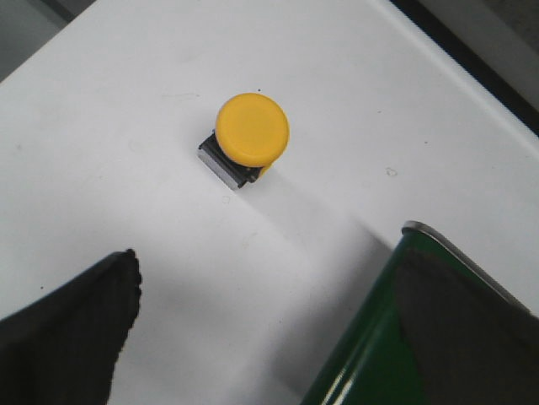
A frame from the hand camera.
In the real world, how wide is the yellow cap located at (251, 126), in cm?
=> 3.7
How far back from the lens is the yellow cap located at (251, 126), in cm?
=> 20.6
